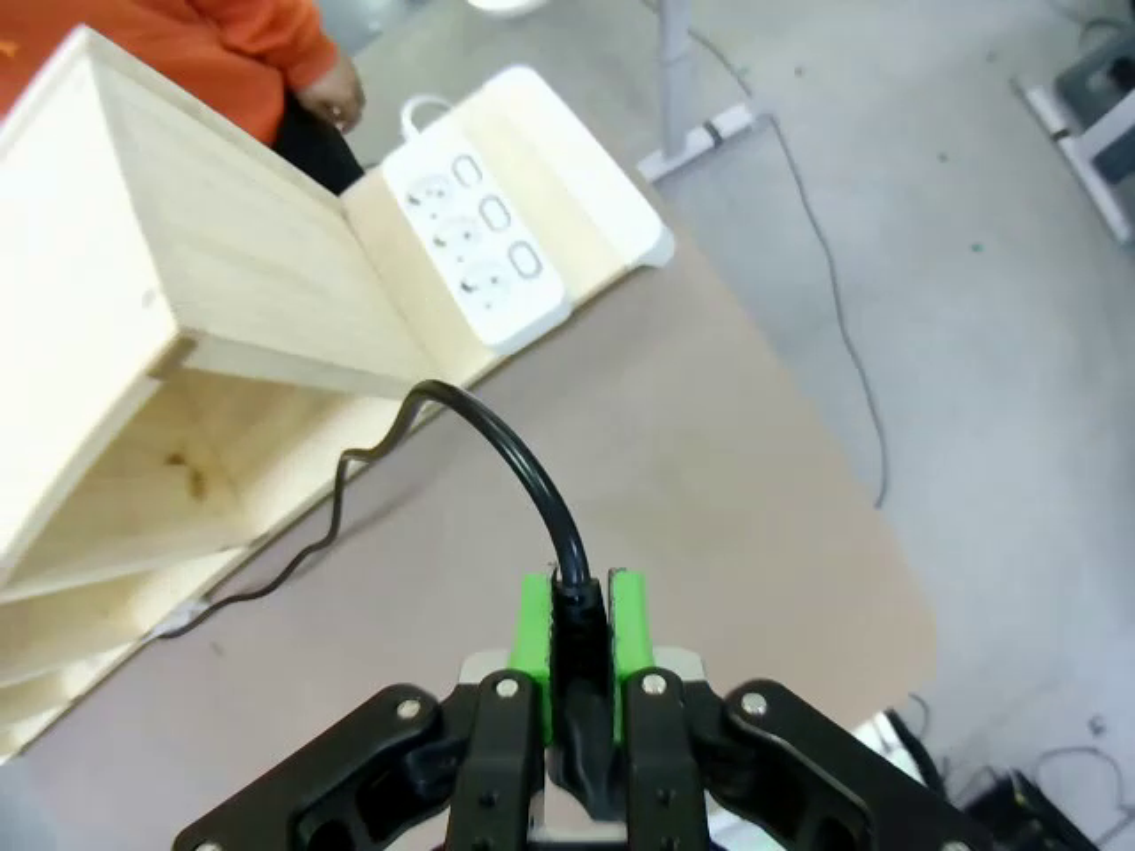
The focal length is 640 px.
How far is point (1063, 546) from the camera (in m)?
1.23
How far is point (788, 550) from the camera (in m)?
0.48
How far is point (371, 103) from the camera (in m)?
1.56
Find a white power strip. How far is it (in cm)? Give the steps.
Pixel: (486, 256)
Edges: (433, 264), (516, 210)
Size in the image = √((516 − 433)² + (264 − 210)²) = 99 px
Physical size ≈ 7.0 cm
Depth = focal length × physical size ÷ size in the image = 640 × 7.0 ÷ 99 = 45.3 cm
